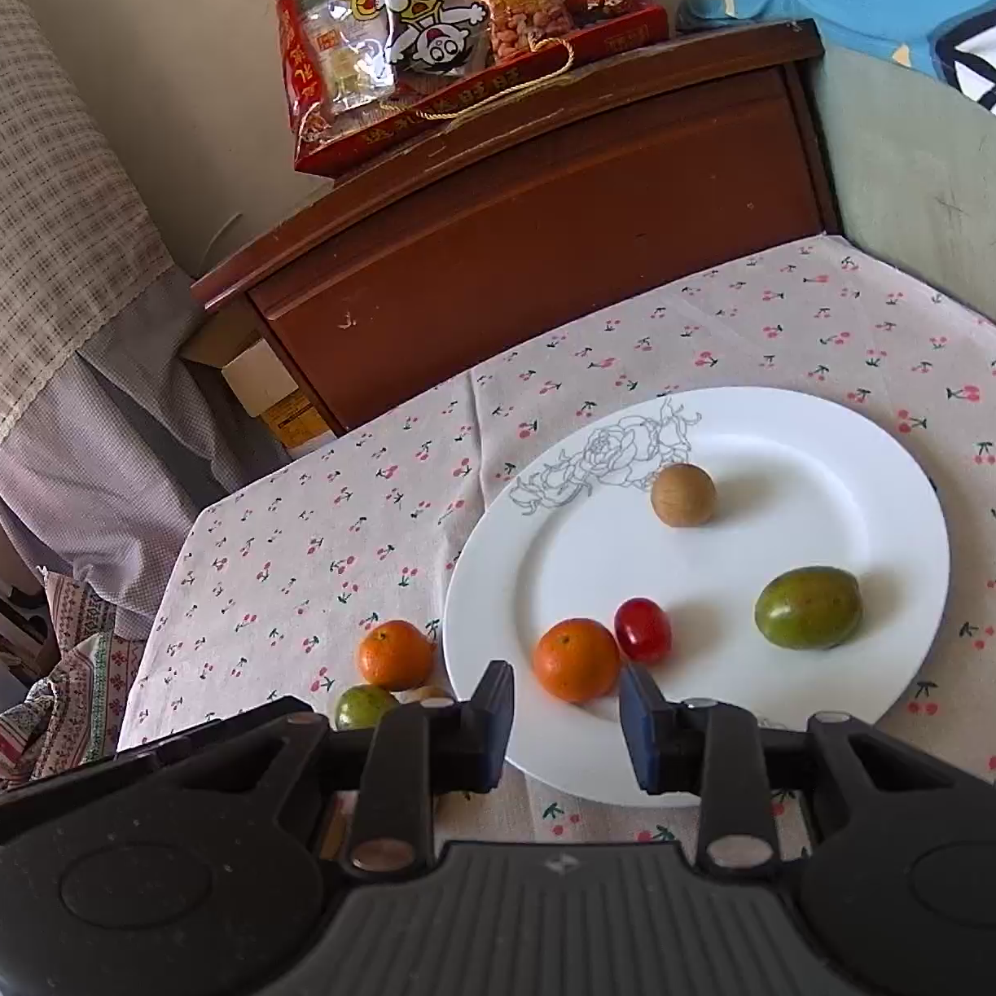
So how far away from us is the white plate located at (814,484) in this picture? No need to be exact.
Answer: 24 cm.
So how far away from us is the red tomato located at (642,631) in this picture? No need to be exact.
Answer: 21 cm.
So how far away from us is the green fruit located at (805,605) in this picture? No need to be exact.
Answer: 18 cm.
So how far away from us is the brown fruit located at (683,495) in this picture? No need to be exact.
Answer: 23 cm.
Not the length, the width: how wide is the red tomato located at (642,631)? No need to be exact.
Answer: 2 cm.
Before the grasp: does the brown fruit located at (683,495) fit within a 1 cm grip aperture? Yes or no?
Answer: No.
